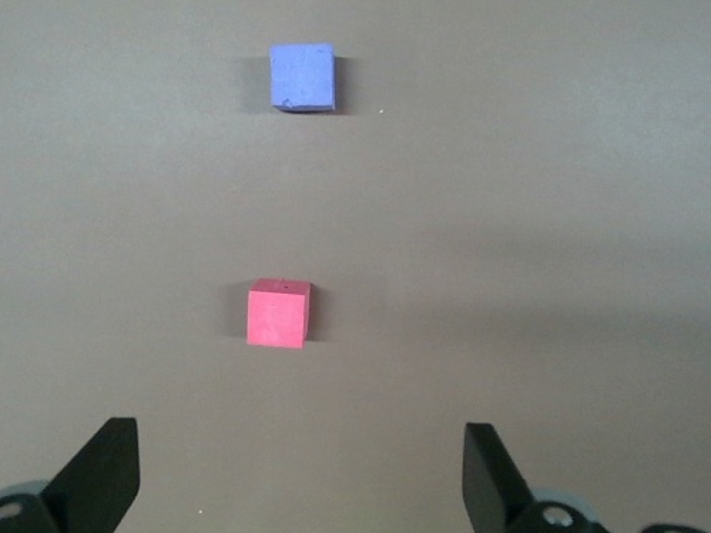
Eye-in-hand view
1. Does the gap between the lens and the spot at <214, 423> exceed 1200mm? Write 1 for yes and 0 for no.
0
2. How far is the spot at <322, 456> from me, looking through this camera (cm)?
67.4cm
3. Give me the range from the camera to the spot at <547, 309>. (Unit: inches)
25.2in
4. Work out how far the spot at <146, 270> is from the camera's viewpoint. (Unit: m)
0.632m
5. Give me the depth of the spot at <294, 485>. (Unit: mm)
681mm
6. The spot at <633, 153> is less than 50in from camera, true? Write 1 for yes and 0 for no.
1
